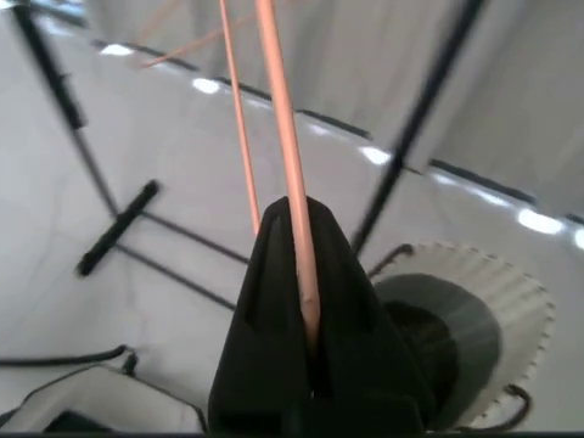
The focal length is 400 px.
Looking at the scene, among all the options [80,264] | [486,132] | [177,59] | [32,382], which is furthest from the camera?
[177,59]

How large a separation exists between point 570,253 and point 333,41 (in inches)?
43.15

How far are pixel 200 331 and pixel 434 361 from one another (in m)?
0.65

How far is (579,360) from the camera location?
1.23m

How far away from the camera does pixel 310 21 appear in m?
1.34

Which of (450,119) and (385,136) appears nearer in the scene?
(450,119)

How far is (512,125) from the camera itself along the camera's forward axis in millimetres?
1335

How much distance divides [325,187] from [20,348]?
1.09 meters

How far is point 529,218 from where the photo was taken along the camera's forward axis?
1.48 m

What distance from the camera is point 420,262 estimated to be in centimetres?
89.2

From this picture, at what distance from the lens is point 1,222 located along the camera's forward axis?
1227 millimetres

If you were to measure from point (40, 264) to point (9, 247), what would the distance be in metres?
0.13

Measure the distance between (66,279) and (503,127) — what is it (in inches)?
58.36

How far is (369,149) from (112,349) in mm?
1150

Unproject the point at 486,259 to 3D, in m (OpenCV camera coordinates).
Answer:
(0.407, 0.086, 0.859)

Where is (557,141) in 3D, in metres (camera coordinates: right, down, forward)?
(0.850, -0.248, 1.320)

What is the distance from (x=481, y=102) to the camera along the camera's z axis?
1.29 m

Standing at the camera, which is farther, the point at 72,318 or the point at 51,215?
the point at 51,215

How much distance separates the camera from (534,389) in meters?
1.16

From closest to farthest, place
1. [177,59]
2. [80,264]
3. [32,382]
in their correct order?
1. [32,382]
2. [80,264]
3. [177,59]

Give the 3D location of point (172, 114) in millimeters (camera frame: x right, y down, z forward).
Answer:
(-488, -423, 1571)

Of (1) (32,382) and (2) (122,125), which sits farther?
(2) (122,125)

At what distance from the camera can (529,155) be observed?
1.39 metres
